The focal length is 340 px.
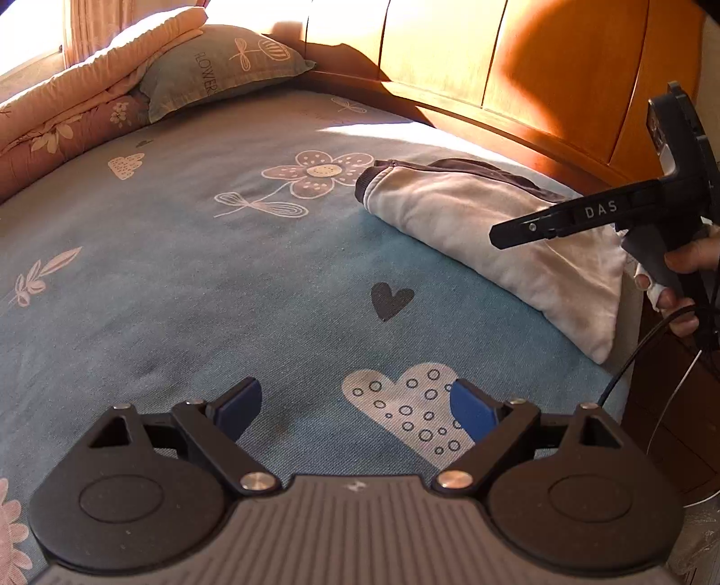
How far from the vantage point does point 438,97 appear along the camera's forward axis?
55.6 cm

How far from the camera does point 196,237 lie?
1.044 feet

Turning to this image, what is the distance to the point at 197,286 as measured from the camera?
27.2 cm

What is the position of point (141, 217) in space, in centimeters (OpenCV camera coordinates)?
(-26.5, -10.6, 34.2)

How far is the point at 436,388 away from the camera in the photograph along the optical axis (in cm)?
22.6

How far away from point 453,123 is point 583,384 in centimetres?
54.7

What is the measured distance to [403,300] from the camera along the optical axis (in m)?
0.28

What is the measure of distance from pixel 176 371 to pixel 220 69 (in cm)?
70.8

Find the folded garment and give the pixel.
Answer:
[461,218]

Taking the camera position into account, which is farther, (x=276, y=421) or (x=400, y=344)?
(x=400, y=344)

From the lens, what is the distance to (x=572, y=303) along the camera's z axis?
255 mm

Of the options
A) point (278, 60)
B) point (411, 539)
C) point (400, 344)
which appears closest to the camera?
point (411, 539)

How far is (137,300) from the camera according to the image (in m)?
0.26

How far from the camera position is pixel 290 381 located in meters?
0.22

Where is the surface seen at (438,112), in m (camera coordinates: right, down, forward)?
(0.164, -0.383, 0.582)

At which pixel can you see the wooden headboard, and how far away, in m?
(562,81), 0.390 m

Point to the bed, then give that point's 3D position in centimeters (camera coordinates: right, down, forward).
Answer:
(224, 288), at (-11.4, -1.3, 27.3)

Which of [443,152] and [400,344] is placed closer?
[400,344]

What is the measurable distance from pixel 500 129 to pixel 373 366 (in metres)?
0.51

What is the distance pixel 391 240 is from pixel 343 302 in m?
0.10
